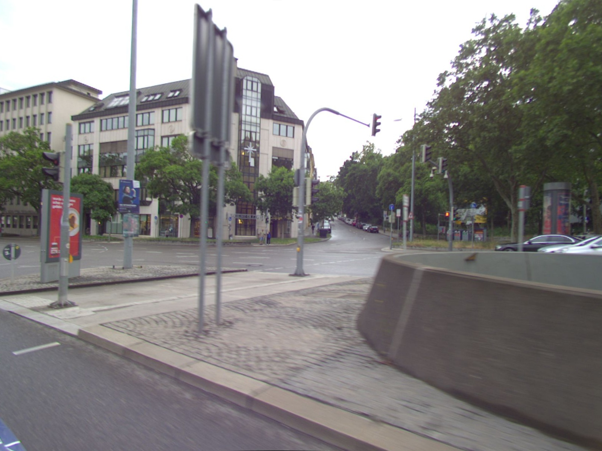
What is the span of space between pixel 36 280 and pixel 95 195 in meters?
42.2

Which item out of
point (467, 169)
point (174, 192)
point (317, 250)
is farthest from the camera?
point (174, 192)

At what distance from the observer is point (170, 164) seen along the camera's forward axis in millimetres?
39685

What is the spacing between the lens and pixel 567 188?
81.0 ft

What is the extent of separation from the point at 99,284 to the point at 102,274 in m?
1.69

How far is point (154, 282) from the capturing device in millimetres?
10617

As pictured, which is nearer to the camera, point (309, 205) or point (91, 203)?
point (309, 205)

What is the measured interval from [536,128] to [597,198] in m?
17.3

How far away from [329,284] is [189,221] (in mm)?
41605

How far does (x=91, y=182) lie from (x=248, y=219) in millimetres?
21546

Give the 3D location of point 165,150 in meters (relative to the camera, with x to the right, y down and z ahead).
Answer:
(-15.45, -8.29, 41.93)

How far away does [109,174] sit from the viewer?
180 feet

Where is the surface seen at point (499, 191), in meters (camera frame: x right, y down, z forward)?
(19.84, -3.28, 38.89)

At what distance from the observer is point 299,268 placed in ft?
51.2

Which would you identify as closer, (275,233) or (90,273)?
(90,273)

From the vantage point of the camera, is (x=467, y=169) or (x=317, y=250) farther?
(x=467, y=169)

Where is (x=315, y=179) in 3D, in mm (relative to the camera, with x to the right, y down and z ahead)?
(493, -1525, 12790)

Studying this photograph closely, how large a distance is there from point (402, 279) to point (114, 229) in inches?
2065

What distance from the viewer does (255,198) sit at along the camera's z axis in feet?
156

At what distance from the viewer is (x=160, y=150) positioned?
1640 inches

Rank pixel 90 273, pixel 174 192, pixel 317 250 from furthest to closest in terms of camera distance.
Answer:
pixel 174 192 > pixel 317 250 > pixel 90 273

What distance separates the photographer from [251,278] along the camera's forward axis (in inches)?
469

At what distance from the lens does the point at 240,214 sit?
52342 mm
